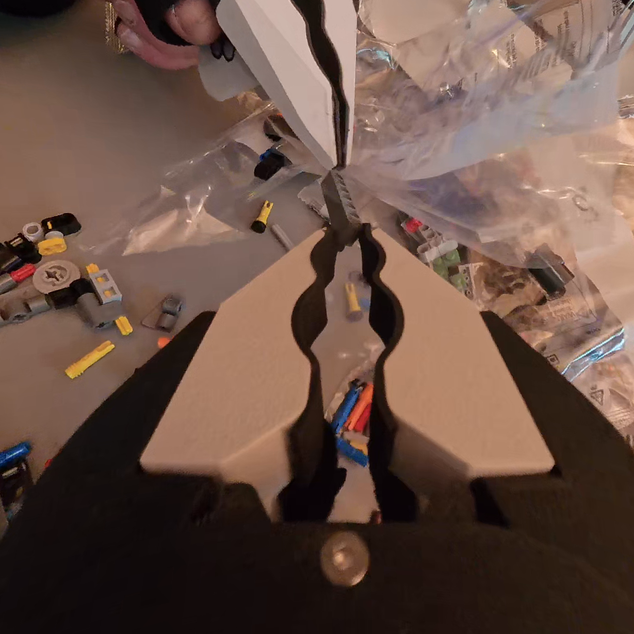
Input: Determine whether the spot at (561, 166) or the spot at (371, 279) is closer to the camera.
a: the spot at (561, 166) b: the spot at (371, 279)
Output: b
Input: Not the pixel distance, the real one: how far is the spot at (617, 415) from the spot at (407, 235)?
a: 4.0cm b: 7.6cm c: 27.3cm d: 14.4cm
Output: d
Input: If I'm looking through this camera, how far away is the spot at (417, 165)?
a: 12.1cm b: 64.0cm c: 21.0cm d: 36.7cm
Output: c
Input: Which is farther from the spot the photo was taken from, the spot at (457, 69) or the spot at (151, 478)?
a: the spot at (457, 69) b: the spot at (151, 478)
Output: a
Input: What is the distance between the spot at (151, 478) and the spot at (417, 165), measured point to point?
a: 9.4cm b: 19.4cm
Output: b
Input: Estimate depth: the spot at (407, 235).
a: 58.1cm b: 24.5cm c: 37.7cm
Output: b
Input: Compute the depth of the spot at (617, 415) in camera coordinates.
a: 41.9cm b: 20.4cm
Output: b
